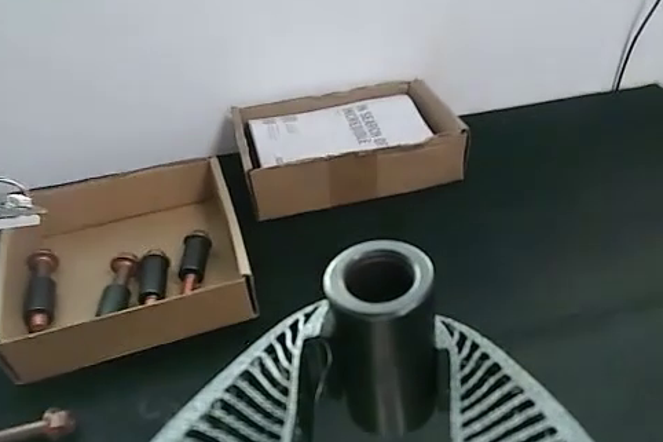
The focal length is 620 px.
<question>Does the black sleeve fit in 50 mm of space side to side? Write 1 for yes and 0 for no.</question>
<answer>1</answer>
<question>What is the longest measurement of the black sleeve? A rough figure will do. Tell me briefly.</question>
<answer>My estimate is 41 mm.</answer>
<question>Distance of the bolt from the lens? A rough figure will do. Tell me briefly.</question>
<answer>Roughly 356 mm.</answer>
